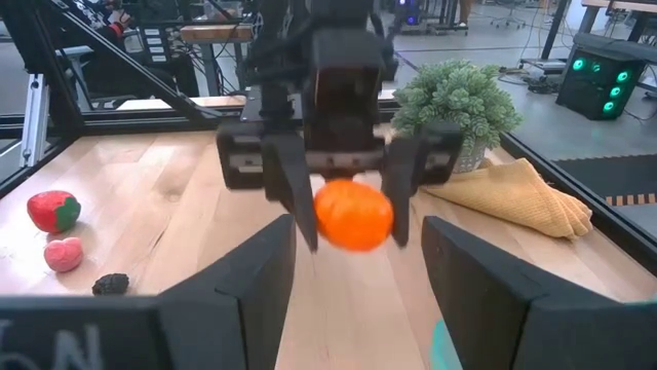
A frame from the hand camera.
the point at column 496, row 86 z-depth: 15.0 in.
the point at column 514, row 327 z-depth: 2.5 in.
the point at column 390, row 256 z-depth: 13.1 in.
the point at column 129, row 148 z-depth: 21.4 in.
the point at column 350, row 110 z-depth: 10.0 in.
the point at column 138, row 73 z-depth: 21.0 in.
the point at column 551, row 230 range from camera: 13.6 in.
